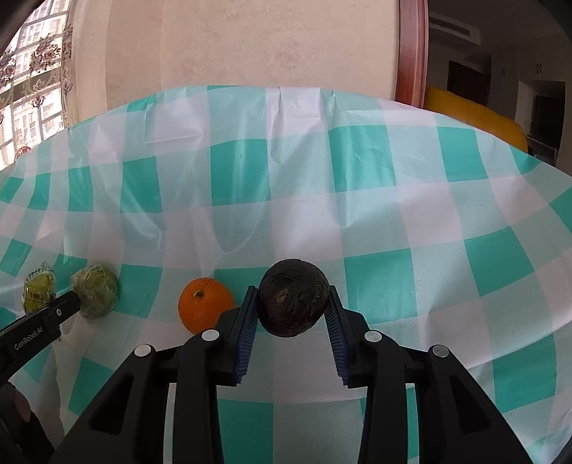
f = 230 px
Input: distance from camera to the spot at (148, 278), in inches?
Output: ~7.6 inches
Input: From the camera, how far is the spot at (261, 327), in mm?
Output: ~165 millimeters
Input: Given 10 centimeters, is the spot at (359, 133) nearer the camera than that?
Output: no
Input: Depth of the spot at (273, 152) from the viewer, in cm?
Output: ~19.3 centimeters
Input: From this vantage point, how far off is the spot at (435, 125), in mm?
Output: ~168 millimeters
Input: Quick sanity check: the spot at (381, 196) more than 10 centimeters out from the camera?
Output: yes
